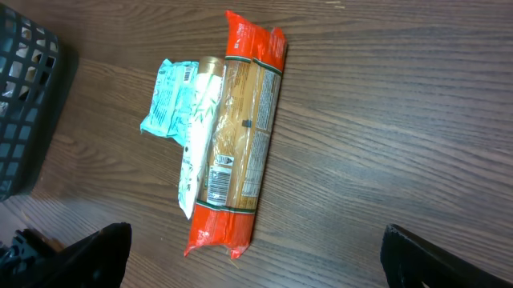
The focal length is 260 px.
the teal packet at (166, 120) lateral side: left
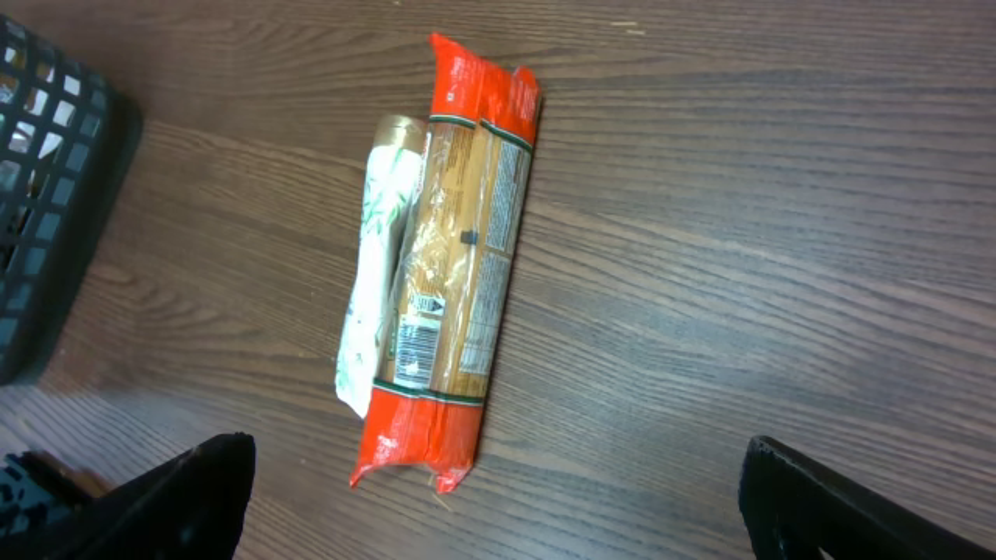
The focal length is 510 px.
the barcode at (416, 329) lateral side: left
